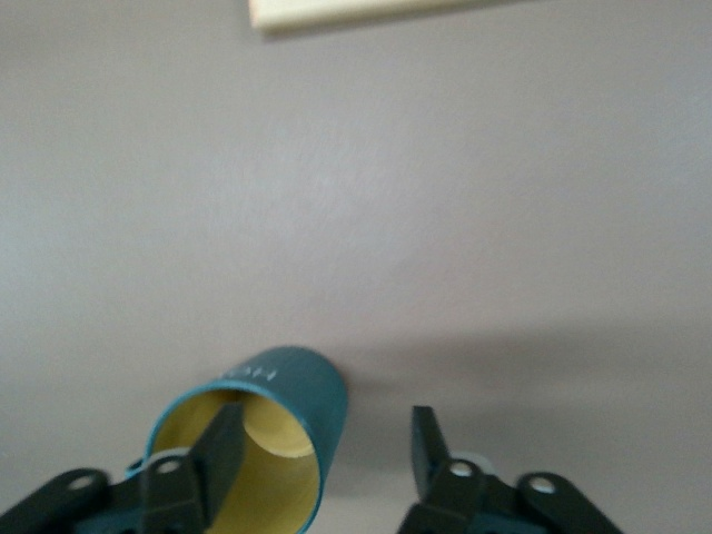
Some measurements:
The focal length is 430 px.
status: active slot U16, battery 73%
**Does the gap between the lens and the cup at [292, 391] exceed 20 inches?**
no

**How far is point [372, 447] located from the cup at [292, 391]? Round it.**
about 4 inches

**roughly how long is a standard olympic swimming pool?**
50 meters

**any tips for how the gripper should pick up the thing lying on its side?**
close the jaws gently on its wall or rim and lift slowly so it doesn't roll away.

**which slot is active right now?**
slot U16

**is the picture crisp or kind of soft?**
it's kind of soft and a bit grainy, with muted light and a blurry shadow on the surface.

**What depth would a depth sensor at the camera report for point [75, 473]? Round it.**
about 4 inches

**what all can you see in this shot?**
a blue-green cup with a yellow inside, two black gripper fingers, a pale cream object at the top edge, and a plain greyish surface.

